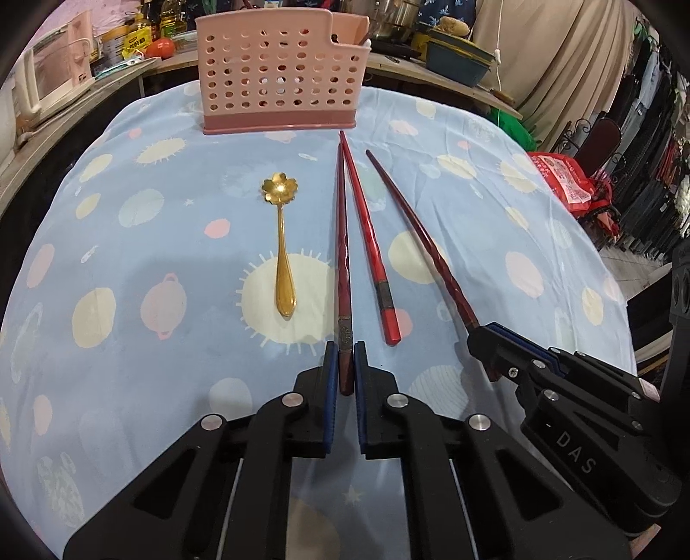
Q: Is it the case that the cloth-covered tabletop at (x=151, y=366) lies farther from the camera than the spot at (x=418, y=67)?
A: No
Q: Quick one: depth of the spot at (x=221, y=436), in cm? Round it. Number only.
A: 6
Q: Identify the one closer to the camera: the spot at (x=436, y=73) or the spot at (x=212, y=76).
A: spot at (x=212, y=76)
Q: What distance separates the spot at (x=436, y=73) from the cloth-covered tabletop at (x=151, y=366), in cm? Round it. Number only.
A: 90
